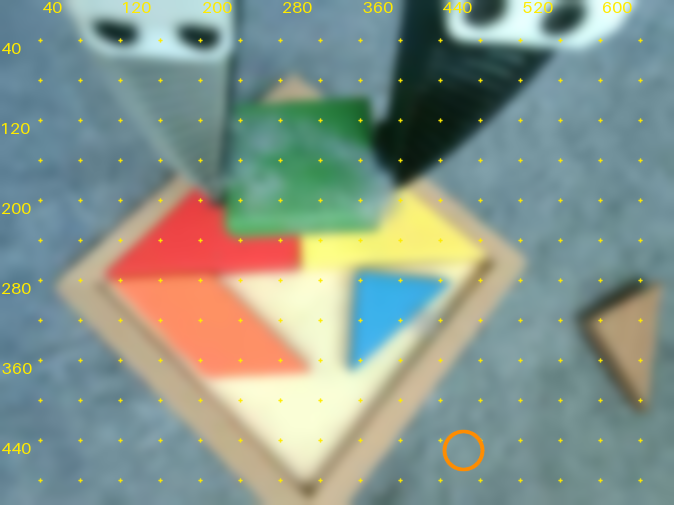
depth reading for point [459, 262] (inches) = 6.9
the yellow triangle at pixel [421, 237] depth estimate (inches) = 6.9
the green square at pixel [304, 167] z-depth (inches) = 4.8
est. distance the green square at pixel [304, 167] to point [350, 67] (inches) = 4.1
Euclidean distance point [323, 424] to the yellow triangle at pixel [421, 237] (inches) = 2.9
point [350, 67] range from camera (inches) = 8.1
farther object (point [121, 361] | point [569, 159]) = point [569, 159]
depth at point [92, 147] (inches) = 7.3
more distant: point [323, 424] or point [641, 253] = point [641, 253]
